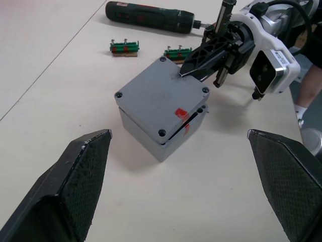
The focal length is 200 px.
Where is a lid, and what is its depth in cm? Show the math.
Location: (161, 96)
Opposite edges: (135, 122), (181, 77)
Span in the image = √((181 - 135)² + (122 - 77)²) = 64 px
Real span ≈ 6.9 cm
Depth = focal length × real span / span in the image = 200 × 6.9 / 64 = 21.6 cm
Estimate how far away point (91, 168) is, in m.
0.075
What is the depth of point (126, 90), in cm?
20.9
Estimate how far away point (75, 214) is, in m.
0.063
